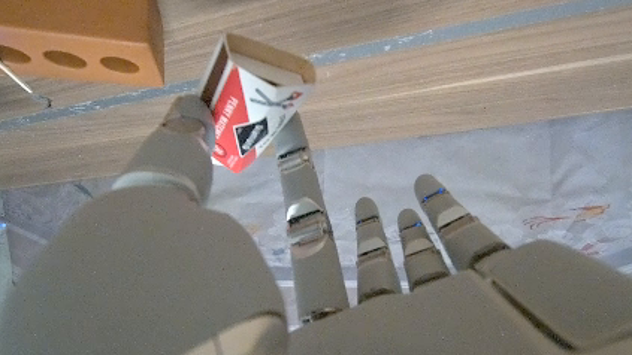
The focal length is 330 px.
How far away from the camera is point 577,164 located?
47.5cm

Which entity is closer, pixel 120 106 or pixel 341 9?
pixel 341 9

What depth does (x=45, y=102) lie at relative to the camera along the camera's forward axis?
0.345 meters

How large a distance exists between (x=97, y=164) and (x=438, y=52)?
1.875ft

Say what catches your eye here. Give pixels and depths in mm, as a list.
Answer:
- small red-and-white cardboard match box (248,106): 131 mm

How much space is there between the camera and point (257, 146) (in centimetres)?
14.8

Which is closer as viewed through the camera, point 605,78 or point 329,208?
point 605,78

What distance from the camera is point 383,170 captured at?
1.744ft

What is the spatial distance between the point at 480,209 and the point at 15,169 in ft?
2.556

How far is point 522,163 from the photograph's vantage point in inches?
19.41

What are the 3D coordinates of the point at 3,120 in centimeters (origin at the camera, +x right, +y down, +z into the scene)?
(-35.0, -5.7, 39.4)

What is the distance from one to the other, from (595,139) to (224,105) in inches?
22.03

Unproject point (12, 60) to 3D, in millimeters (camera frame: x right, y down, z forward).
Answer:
(-177, -62, 208)

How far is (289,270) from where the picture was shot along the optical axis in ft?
1.777

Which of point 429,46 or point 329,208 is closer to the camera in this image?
point 429,46

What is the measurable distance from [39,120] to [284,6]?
1.116 feet

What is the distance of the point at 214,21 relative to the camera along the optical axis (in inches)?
9.68

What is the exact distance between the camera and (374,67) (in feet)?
1.036
